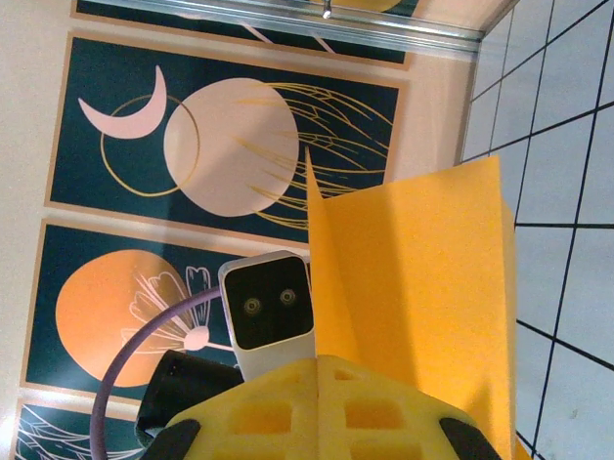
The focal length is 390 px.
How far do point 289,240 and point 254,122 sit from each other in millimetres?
227

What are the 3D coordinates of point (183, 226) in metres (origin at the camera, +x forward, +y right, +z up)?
(0.720, -0.231, 0.007)

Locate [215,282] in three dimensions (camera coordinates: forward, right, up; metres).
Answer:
(0.719, -0.171, -0.099)

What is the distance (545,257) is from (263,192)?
1.561 ft

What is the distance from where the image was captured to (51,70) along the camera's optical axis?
0.73 m

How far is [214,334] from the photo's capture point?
28.02 inches

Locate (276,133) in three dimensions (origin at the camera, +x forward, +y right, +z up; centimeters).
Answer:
(71.3, -5.7, 17.8)

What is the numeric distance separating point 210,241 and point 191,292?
0.337 ft

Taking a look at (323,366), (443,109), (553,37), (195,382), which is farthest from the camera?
(443,109)

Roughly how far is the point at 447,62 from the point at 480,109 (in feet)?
0.56

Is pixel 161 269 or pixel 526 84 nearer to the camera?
pixel 526 84

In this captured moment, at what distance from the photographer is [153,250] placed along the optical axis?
72.4cm

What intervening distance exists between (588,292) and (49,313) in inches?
33.63

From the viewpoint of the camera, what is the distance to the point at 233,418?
66mm

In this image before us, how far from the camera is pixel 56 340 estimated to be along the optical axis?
74.3 cm

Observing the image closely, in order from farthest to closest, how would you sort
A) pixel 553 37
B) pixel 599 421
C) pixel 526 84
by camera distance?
pixel 526 84
pixel 553 37
pixel 599 421

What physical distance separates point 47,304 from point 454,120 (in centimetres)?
84.7

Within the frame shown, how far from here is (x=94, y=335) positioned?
73.7 cm

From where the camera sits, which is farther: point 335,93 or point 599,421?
point 335,93

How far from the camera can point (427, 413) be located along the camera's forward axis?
6.3 cm

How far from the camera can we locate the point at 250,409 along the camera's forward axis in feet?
0.23

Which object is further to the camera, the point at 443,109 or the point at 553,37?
the point at 443,109

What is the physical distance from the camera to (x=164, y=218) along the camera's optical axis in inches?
28.41
